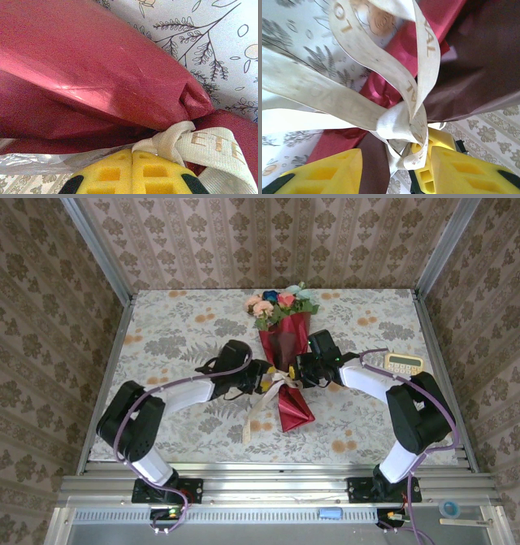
- What distance is there between the dark red paper at pixel x=100, y=60 and the spot at x=123, y=49? I need it in cm. Roughly is fine. Digits only.
= 1
- Relative to the camera, is the spot at x=48, y=140 farther off than the dark red paper at pixel x=100, y=60?
= yes
- distance from the spot at x=83, y=67 to the spot at x=17, y=86? I need it in cm. Roughly is fine. Digits only.
= 4
